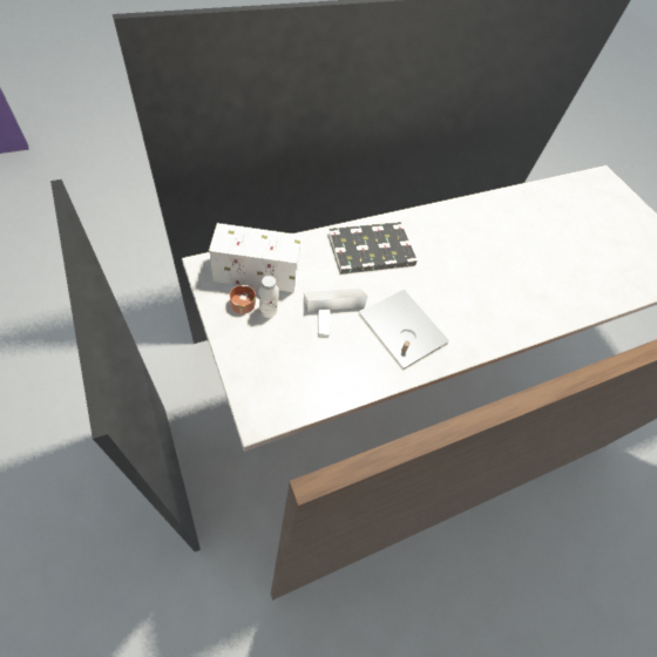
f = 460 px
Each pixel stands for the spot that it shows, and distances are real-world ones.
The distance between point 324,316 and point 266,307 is 0.14 meters.
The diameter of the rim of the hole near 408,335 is 0.04 meters.
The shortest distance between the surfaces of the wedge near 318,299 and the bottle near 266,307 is 0.07 meters.
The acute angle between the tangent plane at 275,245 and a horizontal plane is 0 degrees.
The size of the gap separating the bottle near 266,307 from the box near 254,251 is 0.04 meters.
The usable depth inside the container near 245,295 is 0.03 meters.
